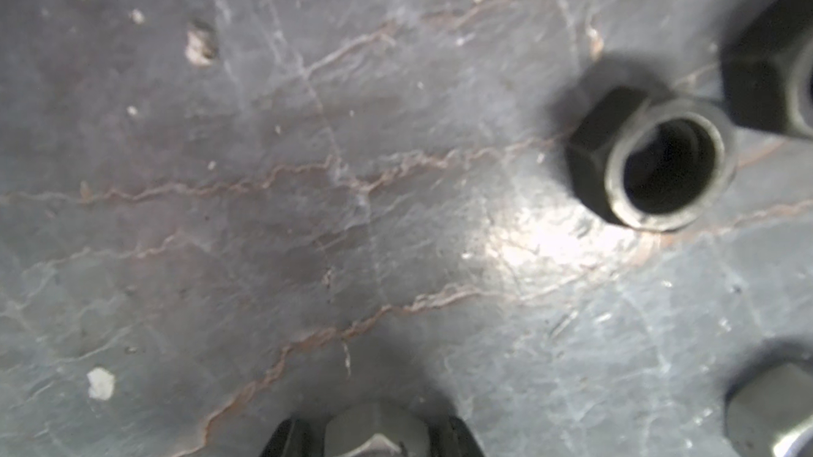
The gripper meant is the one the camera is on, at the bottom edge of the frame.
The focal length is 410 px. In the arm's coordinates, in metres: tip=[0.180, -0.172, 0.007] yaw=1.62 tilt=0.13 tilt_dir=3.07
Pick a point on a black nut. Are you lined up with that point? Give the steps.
Black nut: at (807, 48)
Where the gripper would land: (364, 448)
Gap right in the picture ≈ 0.063 m
Gap up in the picture ≈ 0.080 m
Picture right, in the arm's axes = (cos(yaw), sin(yaw)) = (cos(1.62), sin(1.62)) = (-0.049, 0.999)
Picture up, in the arm's axes = (-sin(yaw), cos(yaw)) = (-0.999, -0.049)
Move = gap right × picture right + gap up × picture up = 0.063 × (-0.049, 0.999) + 0.080 × (-0.999, -0.049) = (-0.083, 0.059) m
New position = tip + move = (0.180, -0.172) + (-0.083, 0.059) = (0.097, -0.113) m
Length of the move = √((-0.083)² + 0.059²) = 0.102 m
Lined up (within 0.02 m)? 0.102 ≥ 0.02, so no
